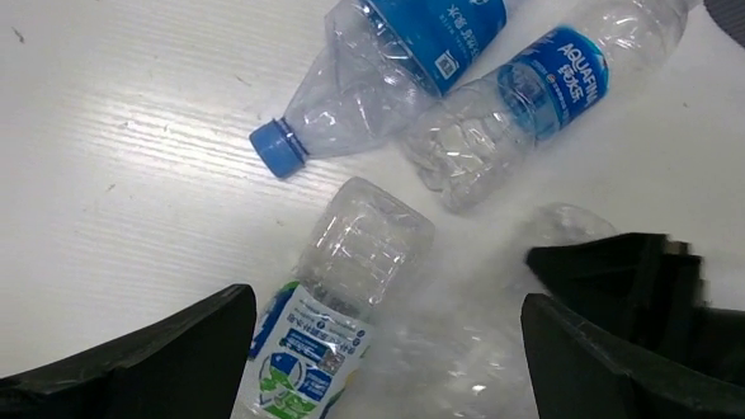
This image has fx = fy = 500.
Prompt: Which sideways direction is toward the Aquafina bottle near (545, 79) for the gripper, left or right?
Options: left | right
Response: right

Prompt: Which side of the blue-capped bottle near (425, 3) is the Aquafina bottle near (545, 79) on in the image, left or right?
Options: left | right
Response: right

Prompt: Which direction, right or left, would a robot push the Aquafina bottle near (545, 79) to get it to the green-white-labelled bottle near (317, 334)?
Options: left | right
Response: left

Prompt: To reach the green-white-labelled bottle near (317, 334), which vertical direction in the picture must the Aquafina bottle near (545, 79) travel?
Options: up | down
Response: down

